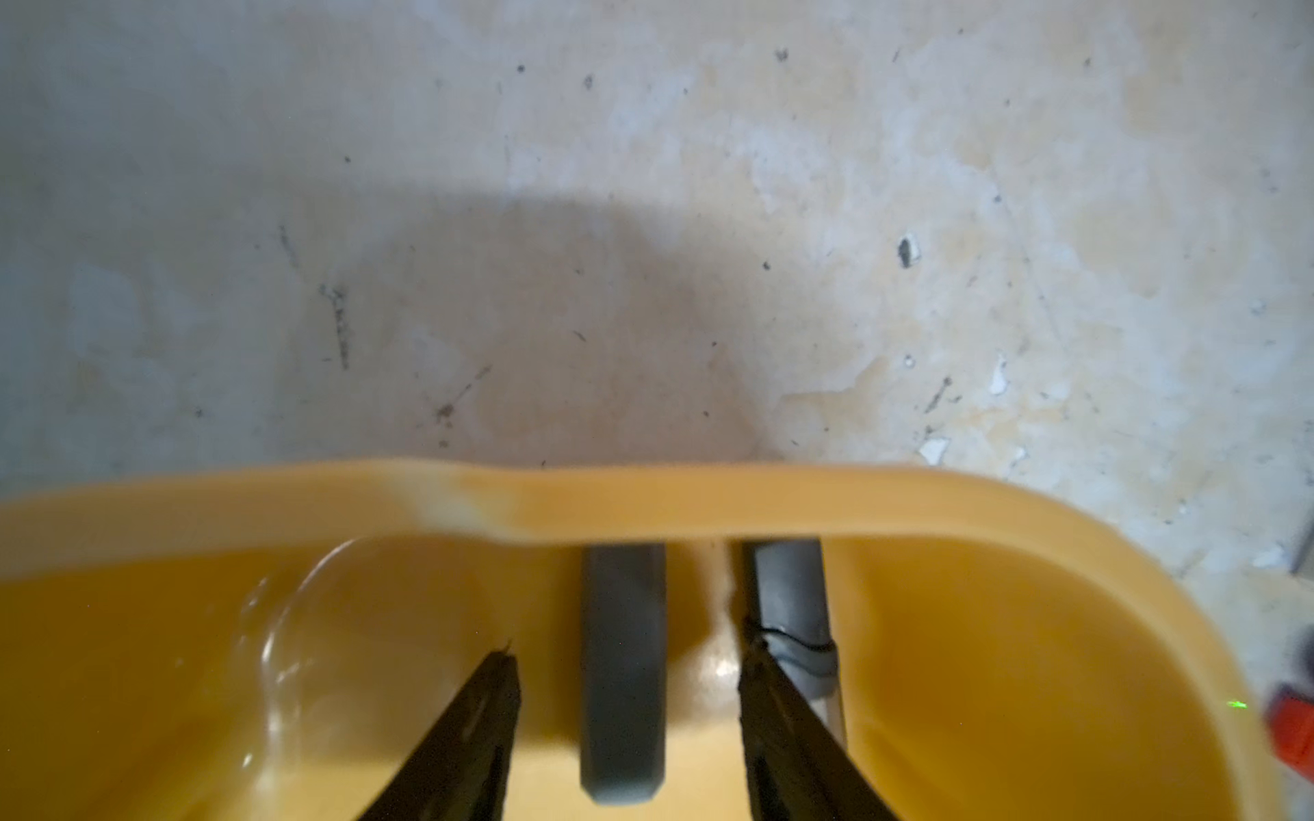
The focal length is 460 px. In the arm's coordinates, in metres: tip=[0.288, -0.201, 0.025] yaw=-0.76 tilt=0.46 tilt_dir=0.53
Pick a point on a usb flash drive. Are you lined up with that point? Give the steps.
Usb flash drive: at (623, 725)
Going straight down, the gripper lands at: (637, 662)
Offset right in the picture ≈ -0.003 m
Offset up in the picture ≈ -0.013 m
Picture right, in the arm's axes = (cos(yaw), sin(yaw)) = (cos(-0.76), sin(-0.76)) = (0.725, -0.689)
Picture up, in the arm's axes = (-sin(yaw), cos(yaw)) = (0.689, 0.725)
Move = offset right × picture right + offset up × picture up = -0.003 × (0.725, -0.689) + (-0.013) × (0.689, 0.725) = (-0.011, -0.007) m
Goal = tip + move = (0.288, -0.201) + (-0.011, -0.007) = (0.277, -0.208) m
Length of the move = √((-0.011)² + (-0.007)²) = 0.013 m
Lined up (within 0.02 m)? 0.013 < 0.02, so yes
